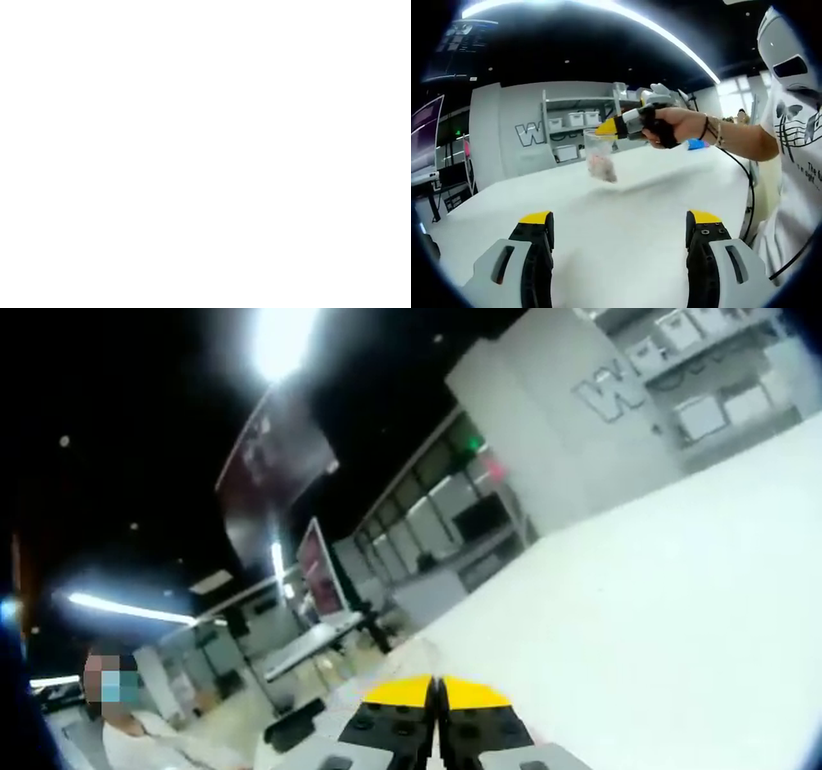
Input: How far off is the table located at (623,193) from whoever took this picture (meters)? Just the number.
Output: 0.28
Input: The bag located at (600,158) from the table located at (623,193), distance (meters)? Just the number.
Output: 0.09
Input: For this image, determine the depth of the bag located at (600,158). Answer in meters. Just the number.
Output: 0.28
Input: How much is the distance from point (610,96) to point (715,98) (meters)? Just the number.
Output: 3.98
Input: So how far away from us is point (610,96) in this picture (meters)? Just the number.
Output: 3.16
Input: How far away from the viewer does point (577,89) sit (meters)? Just the number.
Output: 3.01
Input: Which is nearer to the camera, would you say: point (519,188) or point (715,98)?
Output: point (519,188)
Input: Report the depth value at point (568,132). Answer in meters. Just the number.
Output: 2.84
